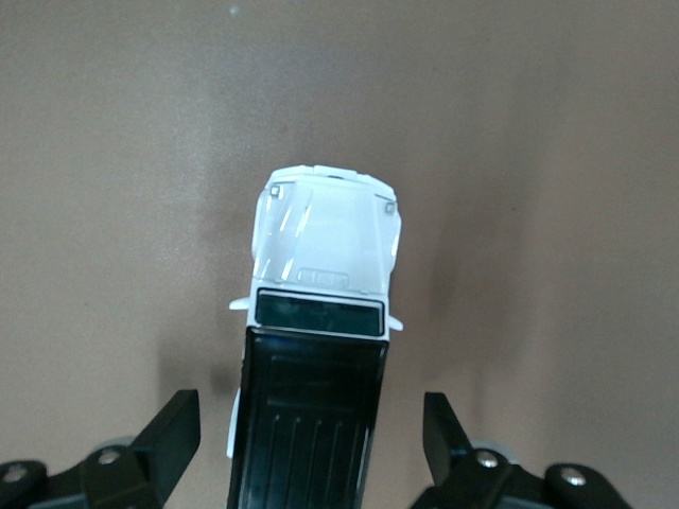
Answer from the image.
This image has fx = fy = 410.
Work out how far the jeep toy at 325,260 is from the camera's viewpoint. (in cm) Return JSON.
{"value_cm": 13.2}
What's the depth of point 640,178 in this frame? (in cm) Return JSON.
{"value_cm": 17.8}
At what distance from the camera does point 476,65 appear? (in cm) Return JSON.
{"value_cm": 16.6}
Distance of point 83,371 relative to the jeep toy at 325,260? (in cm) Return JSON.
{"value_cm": 11.9}
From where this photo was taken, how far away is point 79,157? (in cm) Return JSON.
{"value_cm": 15.8}
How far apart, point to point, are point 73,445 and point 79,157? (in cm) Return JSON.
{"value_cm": 12.1}
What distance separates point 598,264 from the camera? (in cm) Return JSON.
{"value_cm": 18.2}
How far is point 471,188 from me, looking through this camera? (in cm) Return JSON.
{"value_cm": 17.3}
